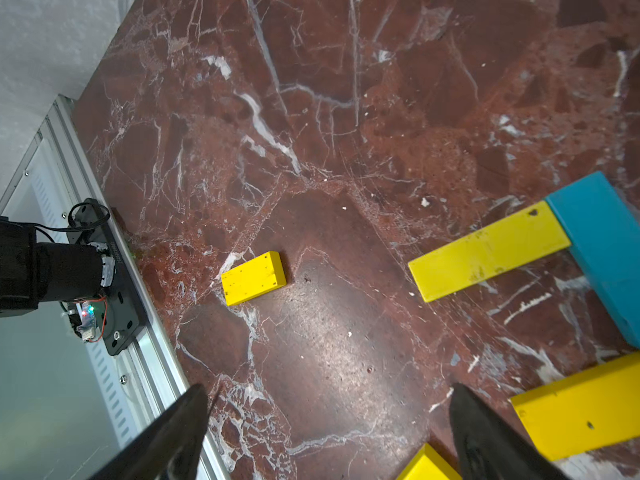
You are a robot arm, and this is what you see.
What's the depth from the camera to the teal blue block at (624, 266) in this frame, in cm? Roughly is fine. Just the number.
14

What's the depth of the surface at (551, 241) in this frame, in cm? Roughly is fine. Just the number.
16

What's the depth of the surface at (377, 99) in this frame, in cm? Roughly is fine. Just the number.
23

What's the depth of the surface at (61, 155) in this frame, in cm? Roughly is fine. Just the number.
44

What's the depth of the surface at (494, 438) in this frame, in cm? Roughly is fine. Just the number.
7

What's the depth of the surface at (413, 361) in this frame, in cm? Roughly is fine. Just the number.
20

